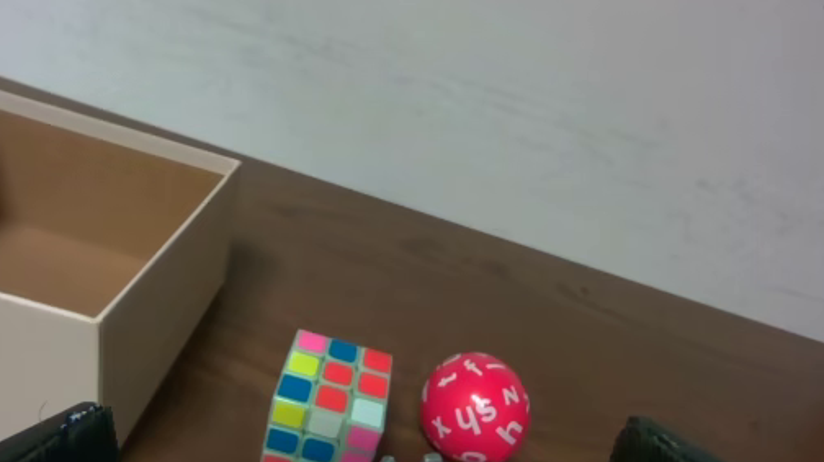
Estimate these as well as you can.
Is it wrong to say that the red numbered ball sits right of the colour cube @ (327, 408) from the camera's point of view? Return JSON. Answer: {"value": "no"}
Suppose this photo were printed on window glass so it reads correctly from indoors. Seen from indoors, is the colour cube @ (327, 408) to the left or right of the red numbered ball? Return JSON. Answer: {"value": "left"}
